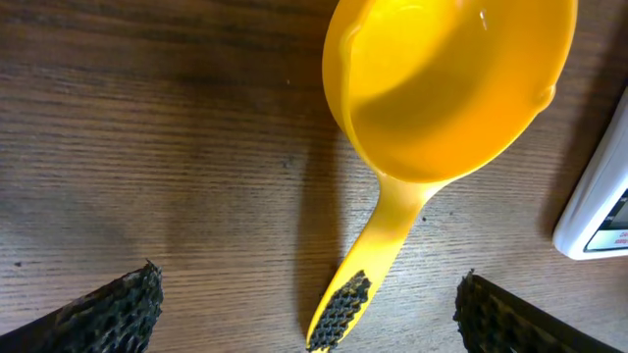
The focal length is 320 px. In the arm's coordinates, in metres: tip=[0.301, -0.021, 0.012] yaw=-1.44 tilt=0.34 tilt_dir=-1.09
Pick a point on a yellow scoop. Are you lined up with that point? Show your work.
Yellow scoop: at (444, 67)
Going straight down, the gripper lands at: (289, 244)
Error right in the image: about 0.051 m
Error up in the image: about 0.063 m
Image right, in the arm's axes = (cos(yaw), sin(yaw)) = (cos(-1.44), sin(-1.44)) = (0.130, -0.991)
Image up, in the arm's axes = (-sin(yaw), cos(yaw)) = (0.991, 0.130)
Move = error right * image right + error up * image up = 0.051 * (0.130, -0.991) + 0.063 * (0.991, 0.130) = (0.069, -0.042) m
Goal = tip + move = (0.301, -0.021) + (0.069, -0.042) = (0.370, -0.063) m
Length of the move = sqrt(0.069^2 + (-0.042)^2) = 0.081 m
Lined up (within 0.02 m)? 0.081 >= 0.02, so no
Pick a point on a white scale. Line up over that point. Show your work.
White scale: at (592, 228)
Going straight down, the gripper lands at: (289, 244)
Error right in the image: about 0.147 m
Error up in the image: about -0.010 m (as if seen from straight overhead; perspective puts the point's pixel above the landing spot)
Image right, in the arm's axes = (cos(yaw), sin(yaw)) = (cos(-1.44), sin(-1.44)) = (0.130, -0.991)
Image up, in the arm's axes = (-sin(yaw), cos(yaw)) = (0.991, 0.130)
Move = error right * image right + error up * image up = 0.147 * (0.130, -0.991) + (-0.010) * (0.991, 0.130) = (0.009, -0.147) m
Goal = tip + move = (0.301, -0.021) + (0.009, -0.147) = (0.310, -0.168) m
Length of the move = sqrt(0.009^2 + (-0.147)^2) = 0.147 m
Lined up already (within 0.02 m)? 0.147 >= 0.02, so no
